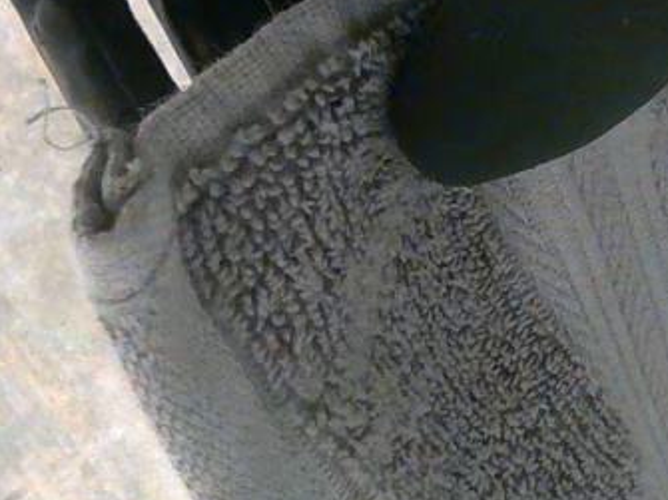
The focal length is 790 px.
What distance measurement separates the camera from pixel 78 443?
69.5 centimetres

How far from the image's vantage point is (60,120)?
66.3 centimetres

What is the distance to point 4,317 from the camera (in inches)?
26.64

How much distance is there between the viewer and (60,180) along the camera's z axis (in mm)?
668

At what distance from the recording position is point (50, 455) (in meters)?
0.694

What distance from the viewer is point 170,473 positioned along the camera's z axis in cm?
70.7

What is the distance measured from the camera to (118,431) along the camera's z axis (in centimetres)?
69.7

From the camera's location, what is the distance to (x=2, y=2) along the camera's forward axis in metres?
0.647
